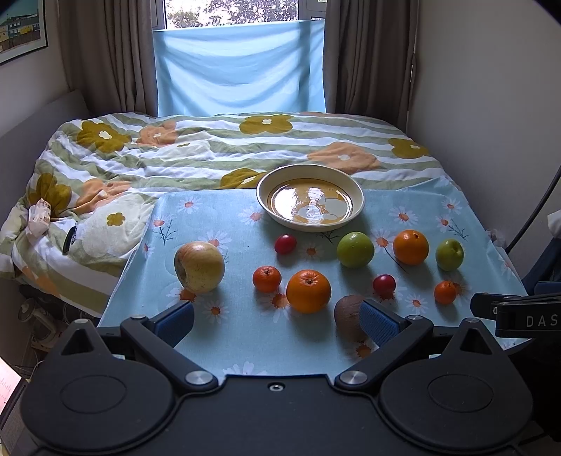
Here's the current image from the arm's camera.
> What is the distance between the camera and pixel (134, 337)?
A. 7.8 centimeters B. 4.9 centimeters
A. 7.8 centimeters
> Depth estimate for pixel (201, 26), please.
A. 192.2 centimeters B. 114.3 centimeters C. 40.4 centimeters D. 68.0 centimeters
B. 114.3 centimeters
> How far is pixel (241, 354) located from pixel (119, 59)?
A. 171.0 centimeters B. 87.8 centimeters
A. 171.0 centimeters
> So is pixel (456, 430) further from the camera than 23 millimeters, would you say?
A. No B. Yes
B. Yes
